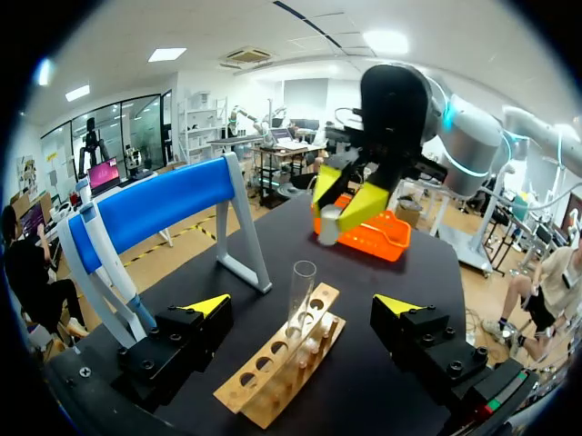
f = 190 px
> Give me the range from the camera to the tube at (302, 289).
That's 17.4 cm.
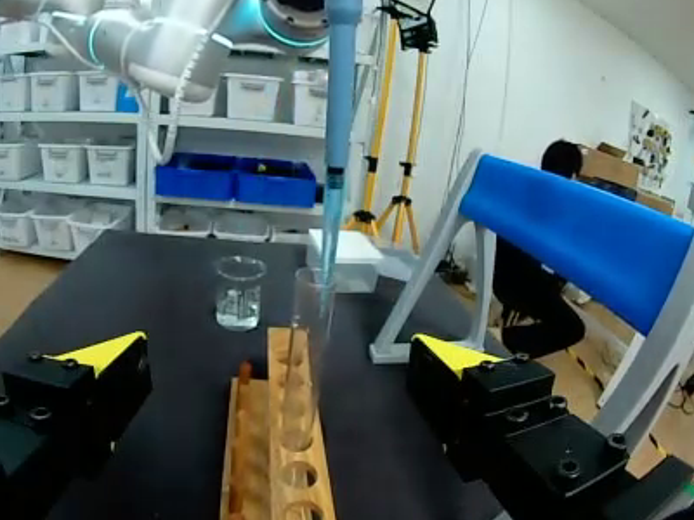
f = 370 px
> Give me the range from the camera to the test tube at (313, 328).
That's 18.4 cm.
